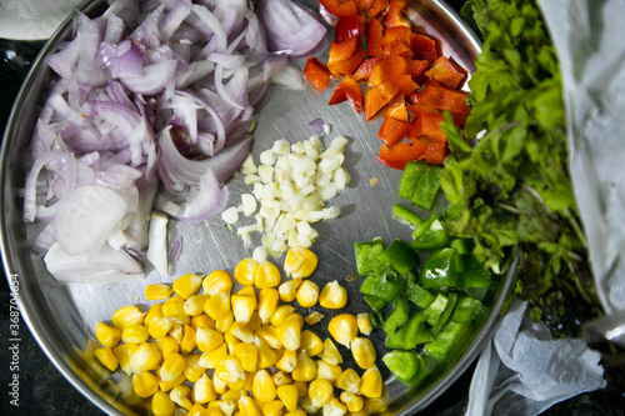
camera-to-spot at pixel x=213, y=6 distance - 25.9 centimeters
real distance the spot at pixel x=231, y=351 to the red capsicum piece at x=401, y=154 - 8.7 centimeters
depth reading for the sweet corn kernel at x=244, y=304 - 24.9 centimeters
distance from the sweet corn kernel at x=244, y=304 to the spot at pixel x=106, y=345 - 4.9 centimeters
